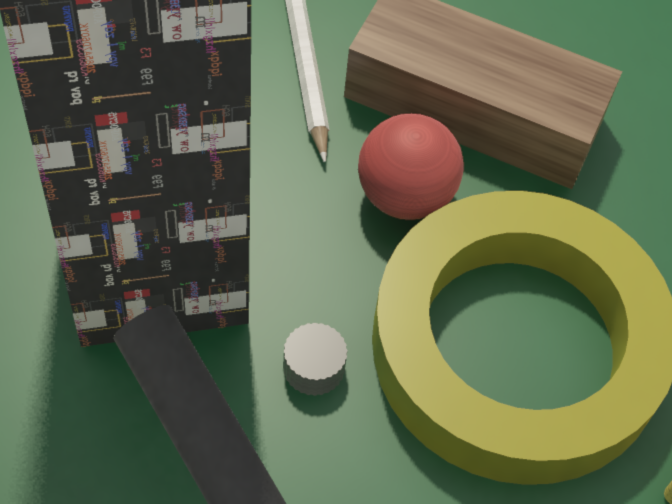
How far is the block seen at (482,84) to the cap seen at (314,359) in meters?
0.138m
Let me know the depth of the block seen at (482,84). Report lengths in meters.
0.531m
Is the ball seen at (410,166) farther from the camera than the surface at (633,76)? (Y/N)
N
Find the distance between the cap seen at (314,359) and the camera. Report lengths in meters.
0.482m
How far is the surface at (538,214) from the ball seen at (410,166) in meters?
0.056m
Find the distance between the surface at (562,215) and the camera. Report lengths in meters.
0.511m
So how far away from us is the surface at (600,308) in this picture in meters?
0.514m
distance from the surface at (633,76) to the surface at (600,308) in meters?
0.125m
